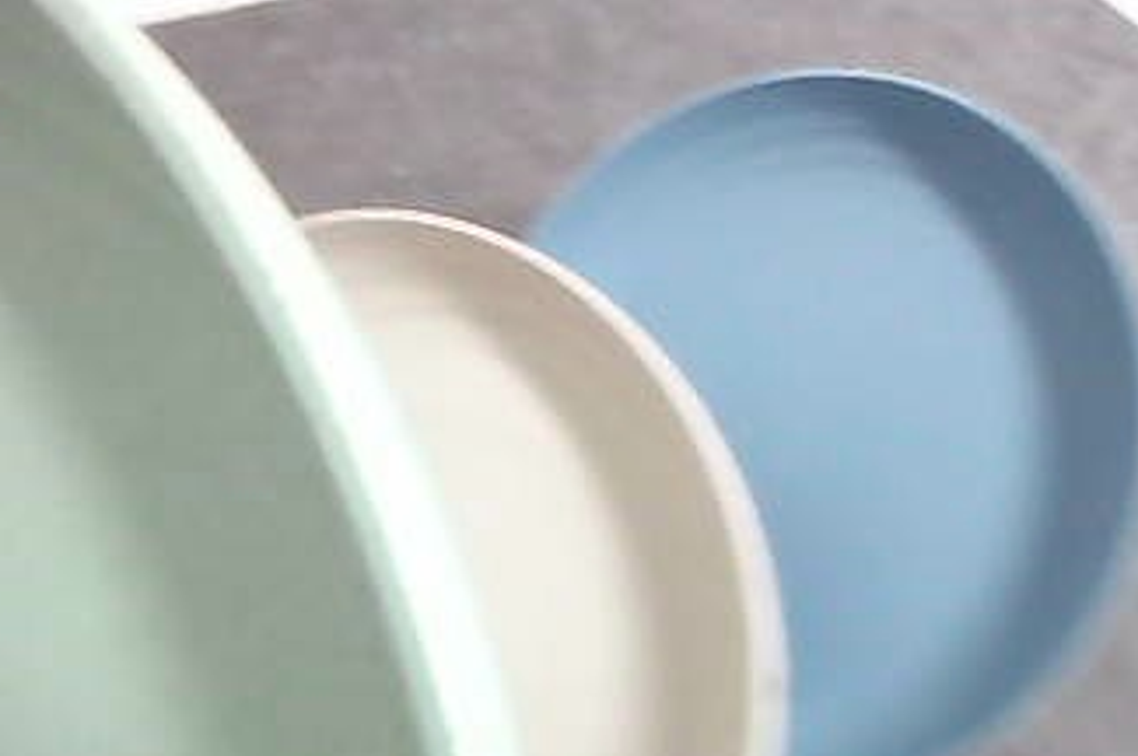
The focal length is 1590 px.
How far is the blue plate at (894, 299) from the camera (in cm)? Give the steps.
Real size ≈ 18.1 cm
Edges: (753, 83), (1030, 699)
Apparent size = √((1030 - 753)² + (699 - 83)²) = 675 px
Depth = focal length × real size / apparent size = 1590 × 18.1 / 675 = 42.6 cm
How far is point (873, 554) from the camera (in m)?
0.436
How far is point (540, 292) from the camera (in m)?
0.317
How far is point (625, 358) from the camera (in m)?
0.305
